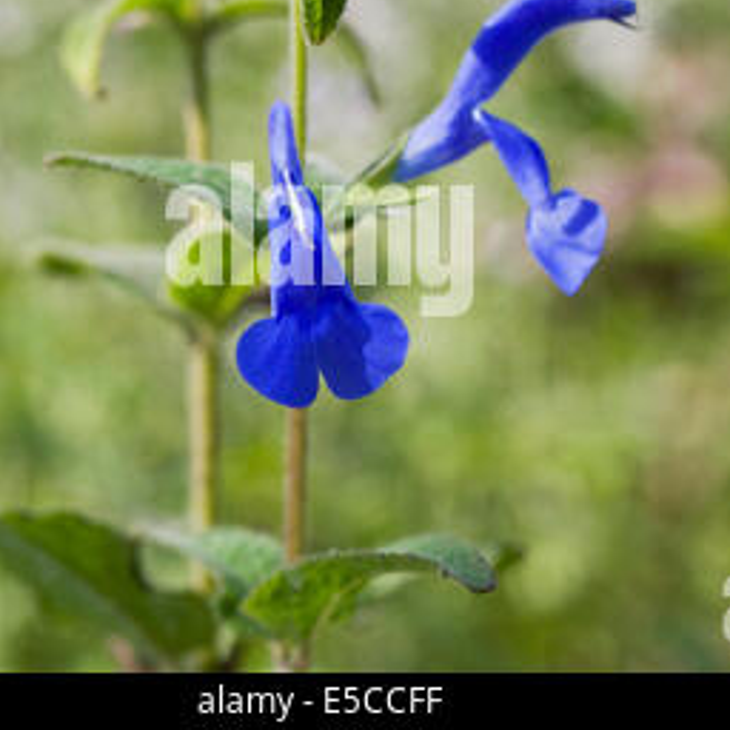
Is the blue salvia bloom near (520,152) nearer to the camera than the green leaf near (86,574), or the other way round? The blue salvia bloom
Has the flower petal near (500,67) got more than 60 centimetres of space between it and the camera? Nope
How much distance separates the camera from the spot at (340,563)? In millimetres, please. 346 millimetres
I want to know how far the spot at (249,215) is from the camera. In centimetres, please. 33.7 centimetres
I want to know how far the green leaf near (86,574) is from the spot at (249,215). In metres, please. 0.091 metres
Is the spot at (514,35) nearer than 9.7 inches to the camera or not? Nope
